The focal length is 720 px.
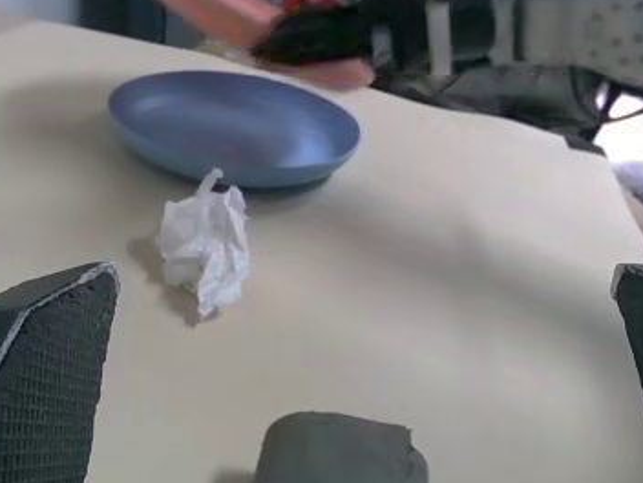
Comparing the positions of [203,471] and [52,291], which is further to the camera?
[203,471]

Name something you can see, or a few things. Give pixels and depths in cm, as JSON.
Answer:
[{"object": "light blue plate", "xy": [232, 127], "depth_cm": 56.7}]

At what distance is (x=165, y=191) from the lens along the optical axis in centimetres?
45.6

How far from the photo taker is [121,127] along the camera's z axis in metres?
0.466

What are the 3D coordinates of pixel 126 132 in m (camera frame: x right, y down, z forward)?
(-0.126, -0.071, 0.462)

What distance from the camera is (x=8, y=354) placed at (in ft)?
0.226

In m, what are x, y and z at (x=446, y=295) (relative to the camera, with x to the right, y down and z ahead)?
(0.070, 0.030, 0.411)

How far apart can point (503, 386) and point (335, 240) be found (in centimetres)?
14.0

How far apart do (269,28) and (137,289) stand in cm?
19.9

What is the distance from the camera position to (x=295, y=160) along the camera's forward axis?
0.528 m

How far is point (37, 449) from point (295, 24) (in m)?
0.415

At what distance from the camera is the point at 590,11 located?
0.396 m

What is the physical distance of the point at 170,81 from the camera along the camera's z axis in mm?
593

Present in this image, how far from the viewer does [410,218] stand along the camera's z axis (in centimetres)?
48.4

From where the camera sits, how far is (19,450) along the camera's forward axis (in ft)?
0.228

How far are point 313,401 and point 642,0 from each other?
26.6 cm

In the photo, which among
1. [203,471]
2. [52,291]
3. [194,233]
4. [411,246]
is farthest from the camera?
[411,246]

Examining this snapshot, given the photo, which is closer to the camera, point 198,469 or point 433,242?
point 198,469
